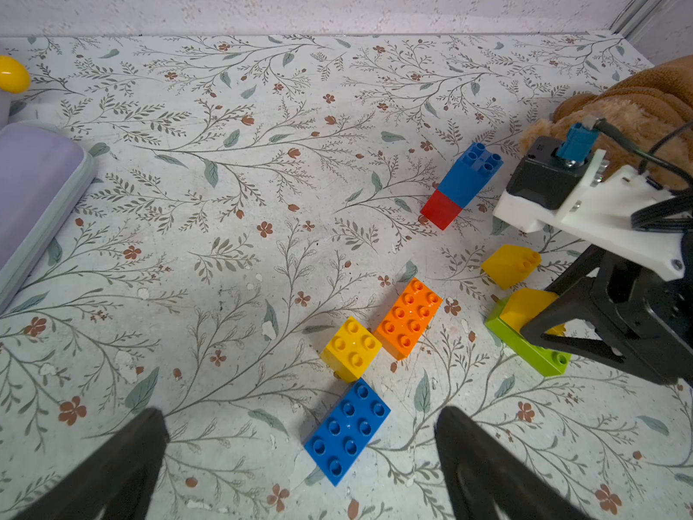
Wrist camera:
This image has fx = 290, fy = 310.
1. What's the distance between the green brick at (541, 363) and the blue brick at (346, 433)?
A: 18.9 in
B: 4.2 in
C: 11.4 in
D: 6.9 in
D: 6.9 in
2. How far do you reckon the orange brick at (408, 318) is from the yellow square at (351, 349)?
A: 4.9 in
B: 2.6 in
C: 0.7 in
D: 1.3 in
B: 2.6 in
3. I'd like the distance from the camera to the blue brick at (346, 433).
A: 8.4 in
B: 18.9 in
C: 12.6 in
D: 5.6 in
A: 8.4 in
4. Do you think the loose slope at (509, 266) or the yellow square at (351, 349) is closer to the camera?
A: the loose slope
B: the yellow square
B: the yellow square
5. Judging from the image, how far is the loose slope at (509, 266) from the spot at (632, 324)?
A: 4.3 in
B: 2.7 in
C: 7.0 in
A: 4.3 in
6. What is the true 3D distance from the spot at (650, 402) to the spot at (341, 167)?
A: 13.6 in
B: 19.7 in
A: 13.6 in
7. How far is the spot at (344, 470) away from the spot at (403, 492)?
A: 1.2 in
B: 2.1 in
B: 2.1 in
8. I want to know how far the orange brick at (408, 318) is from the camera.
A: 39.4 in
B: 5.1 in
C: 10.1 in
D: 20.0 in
C: 10.1 in
